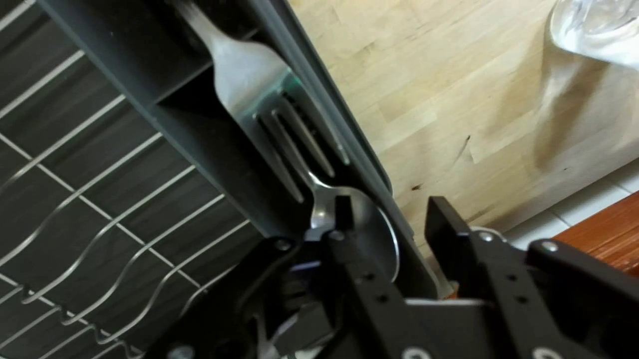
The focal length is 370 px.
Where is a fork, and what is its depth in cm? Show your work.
Pixel: (258, 83)
Edges: (226, 109), (286, 64)
Apparent size = √((286 - 226)² + (109 - 64)²) = 75 px
Real size ≈ 2.7 cm
Depth = focal length × real size / apparent size = 370 × 2.7 / 75 = 13.3 cm
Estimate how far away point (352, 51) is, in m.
0.288
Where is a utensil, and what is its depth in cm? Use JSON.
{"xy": [376, 240], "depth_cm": 17.4}
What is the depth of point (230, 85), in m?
0.130
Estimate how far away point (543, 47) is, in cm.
32.2
